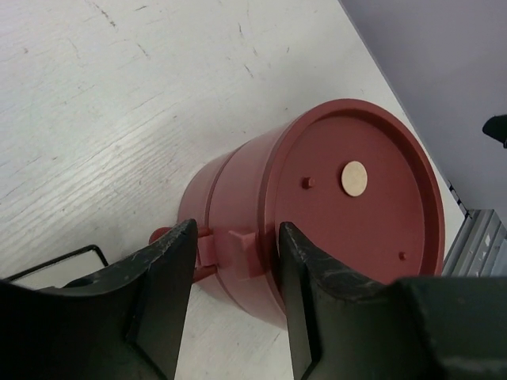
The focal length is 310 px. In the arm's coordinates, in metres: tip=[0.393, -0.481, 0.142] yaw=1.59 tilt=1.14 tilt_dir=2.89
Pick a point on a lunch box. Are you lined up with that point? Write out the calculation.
Lunch box: at (348, 182)
Spot straight below the gripper: (231, 228)
Error right in the picture ≈ 0.069 m
Error up in the picture ≈ 0.029 m
Picture right, in the arm's axes = (cos(yaw), sin(yaw)) = (cos(1.59), sin(1.59)) = (-0.019, 1.000)
Picture up, in the arm's axes = (-sin(yaw), cos(yaw)) = (-1.000, -0.019)
Move = error right * picture right + error up * picture up = 0.069 * (-0.019, 1.000) + 0.029 * (-1.000, -0.019) = (-0.030, 0.068) m
Goal = tip + move = (0.393, -0.481) + (-0.030, 0.068) = (0.363, -0.413) m
Distance to move = sqrt((-0.030)^2 + 0.068^2) = 0.074 m
Lined up (within 0.02 m)? 0.074 >= 0.02, so no
